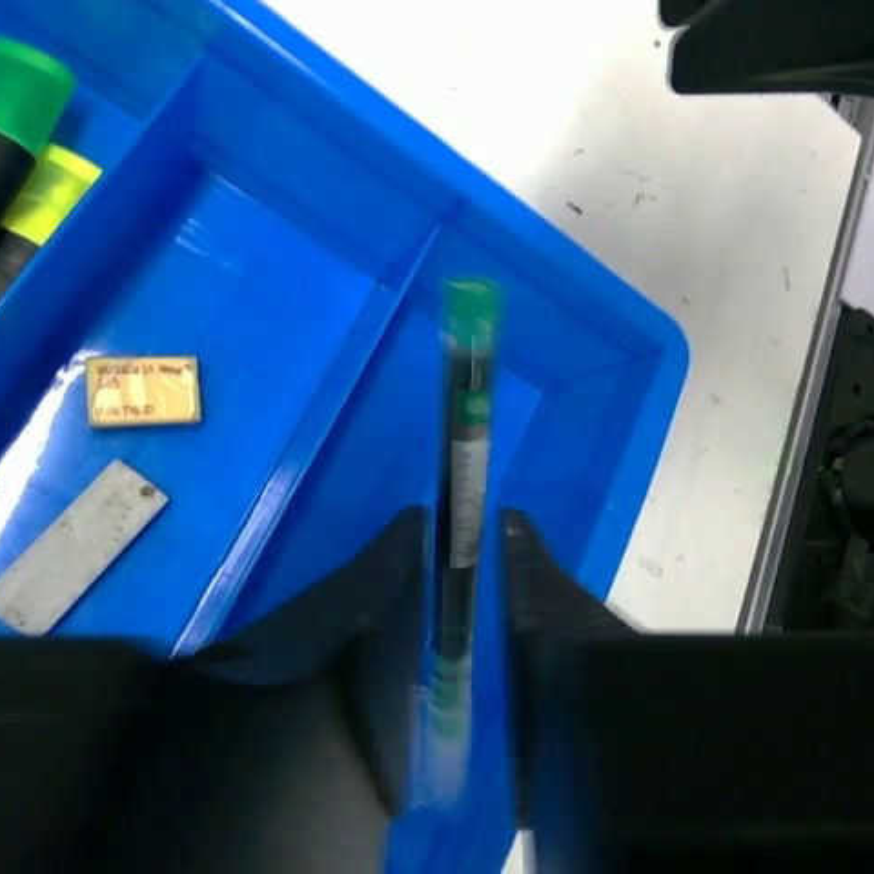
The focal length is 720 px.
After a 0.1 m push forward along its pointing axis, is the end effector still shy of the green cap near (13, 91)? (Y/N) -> Y
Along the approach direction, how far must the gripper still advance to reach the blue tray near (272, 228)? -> 0.144 m
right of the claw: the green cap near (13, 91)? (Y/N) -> N
